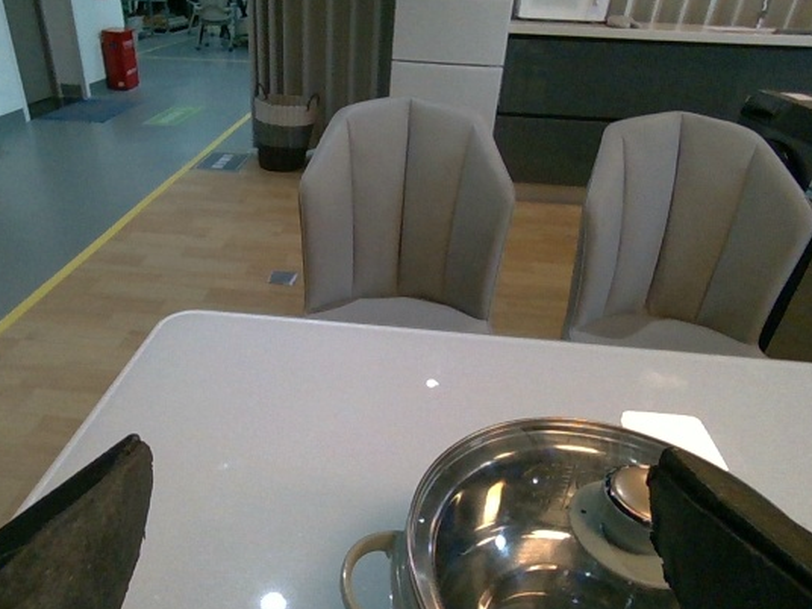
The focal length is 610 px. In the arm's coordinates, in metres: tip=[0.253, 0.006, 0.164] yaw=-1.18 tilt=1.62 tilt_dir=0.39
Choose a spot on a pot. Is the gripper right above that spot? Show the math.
Pot: at (527, 571)
Spot straight below the gripper: below the picture
Error right in the picture ≈ 0.134 m
Error up in the picture ≈ 0.229 m
Picture right, in the arm's axes = (cos(yaw), sin(yaw)) = (cos(-1.18), sin(-1.18)) = (0.381, -0.925)
Picture up, in the arm's axes = (-sin(yaw), cos(yaw)) = (0.925, 0.381)
Move = error right * picture right + error up * picture up = 0.134 * (0.381, -0.925) + 0.229 * (0.925, 0.381) = (0.263, -0.037) m
Goal = tip + move = (0.253, 0.006) + (0.263, -0.037) = (0.516, -0.031) m
Length of the move = sqrt(0.263^2 + (-0.037)^2) = 0.266 m
Lined up (within 0.02 m)? 0.266 >= 0.02, so no
